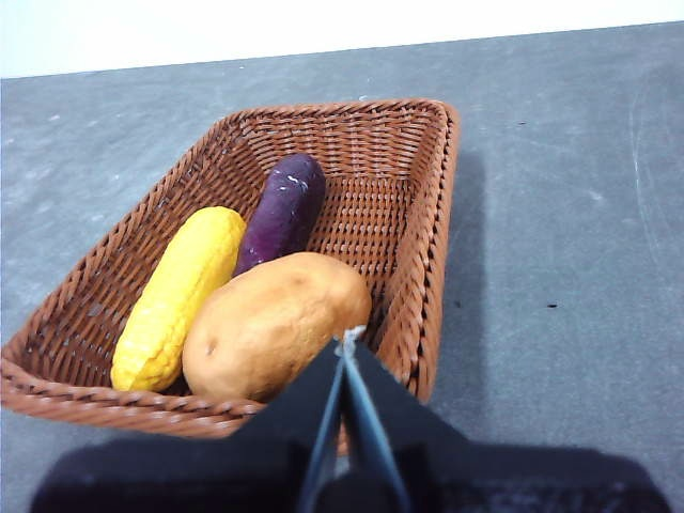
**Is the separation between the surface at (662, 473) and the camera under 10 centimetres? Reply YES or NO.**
NO.

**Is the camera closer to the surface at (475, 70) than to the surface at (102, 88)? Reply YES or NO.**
YES.

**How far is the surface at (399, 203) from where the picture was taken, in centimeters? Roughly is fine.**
Roughly 36 centimetres.

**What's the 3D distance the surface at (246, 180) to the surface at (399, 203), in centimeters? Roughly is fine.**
Roughly 13 centimetres.

